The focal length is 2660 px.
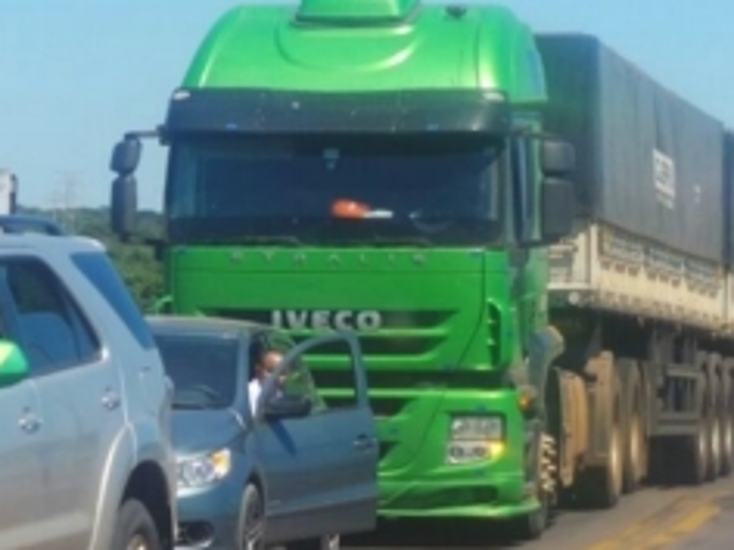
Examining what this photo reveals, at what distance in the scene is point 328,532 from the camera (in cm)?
1670

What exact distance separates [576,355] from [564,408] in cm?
115

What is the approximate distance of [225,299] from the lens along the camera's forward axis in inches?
747

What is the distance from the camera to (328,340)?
17.8m

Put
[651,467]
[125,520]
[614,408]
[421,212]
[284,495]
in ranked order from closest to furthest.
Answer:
1. [125,520]
2. [284,495]
3. [421,212]
4. [614,408]
5. [651,467]

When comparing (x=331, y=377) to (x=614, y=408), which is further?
(x=614, y=408)

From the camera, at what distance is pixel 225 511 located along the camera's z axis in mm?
15107

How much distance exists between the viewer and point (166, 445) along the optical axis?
12.0m

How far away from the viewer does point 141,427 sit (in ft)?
38.3

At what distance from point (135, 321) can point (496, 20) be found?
814cm

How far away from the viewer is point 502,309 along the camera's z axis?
18714mm

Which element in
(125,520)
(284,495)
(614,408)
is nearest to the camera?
(125,520)

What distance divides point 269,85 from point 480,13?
1.70 m

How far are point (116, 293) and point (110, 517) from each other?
1.23 m

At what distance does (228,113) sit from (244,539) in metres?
4.67

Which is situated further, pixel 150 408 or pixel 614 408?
pixel 614 408

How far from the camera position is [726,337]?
29.6 meters

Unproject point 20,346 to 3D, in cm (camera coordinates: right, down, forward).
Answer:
(-139, 29, 1078)

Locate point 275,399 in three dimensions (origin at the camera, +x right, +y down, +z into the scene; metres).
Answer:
(-0.55, 0.75, 16.02)

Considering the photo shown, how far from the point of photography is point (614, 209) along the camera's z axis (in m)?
22.7

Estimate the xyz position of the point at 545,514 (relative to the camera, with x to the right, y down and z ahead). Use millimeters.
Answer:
(1389, 1860, 20662)

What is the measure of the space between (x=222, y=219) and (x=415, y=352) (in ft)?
5.52

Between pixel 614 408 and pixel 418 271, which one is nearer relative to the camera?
pixel 418 271
